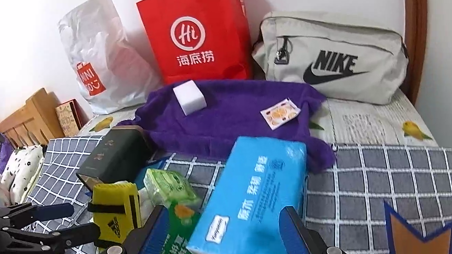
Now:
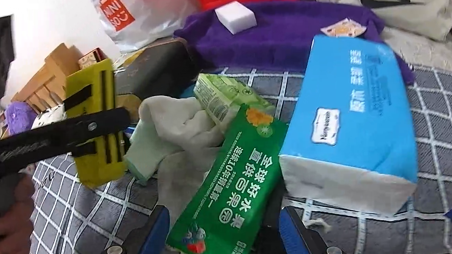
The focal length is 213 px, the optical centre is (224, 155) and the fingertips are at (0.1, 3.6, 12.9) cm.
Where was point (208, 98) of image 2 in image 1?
[152, 191]
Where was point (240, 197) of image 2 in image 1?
out of view
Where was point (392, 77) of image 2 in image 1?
[288, 181]
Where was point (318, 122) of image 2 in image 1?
[212, 226]
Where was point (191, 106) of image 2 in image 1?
[140, 196]
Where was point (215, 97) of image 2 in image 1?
[156, 191]
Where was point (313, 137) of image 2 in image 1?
[207, 237]
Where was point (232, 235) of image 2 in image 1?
out of view
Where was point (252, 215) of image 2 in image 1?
out of view
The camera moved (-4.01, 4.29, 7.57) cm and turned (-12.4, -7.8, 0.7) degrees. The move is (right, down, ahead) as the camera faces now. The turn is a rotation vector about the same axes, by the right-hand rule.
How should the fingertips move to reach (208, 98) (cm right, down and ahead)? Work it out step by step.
In image 1: (152, 191)
Lens distortion: too large to triangulate
Depth ≈ 19.2 cm
Right of the camera ≈ -1.5 cm
Down from the camera ≈ -5.3 cm
Offset = (right, down, depth) − fingertips = (-1.5, -5.3, 19.2) − (0.1, 3.6, 12.9) = (-1.6, -8.9, 6.3) cm
Between the fingers? no
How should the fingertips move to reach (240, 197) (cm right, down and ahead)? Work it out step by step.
In image 1: out of view, so can't triangulate
Depth ≈ 14.2 cm
Right of the camera = (x − centre x) × depth / focal length = (240 − 224) × 14.2 / 213 = 1.1 cm
Down from the camera = (y − centre y) × depth / focal length = (197 − 155) × 14.2 / 213 = 2.8 cm
Offset = (right, down, depth) − fingertips = (1.1, 2.8, 14.2) − (0.1, 3.6, 12.9) = (1.0, -0.8, 1.3) cm
Between the fingers? maybe
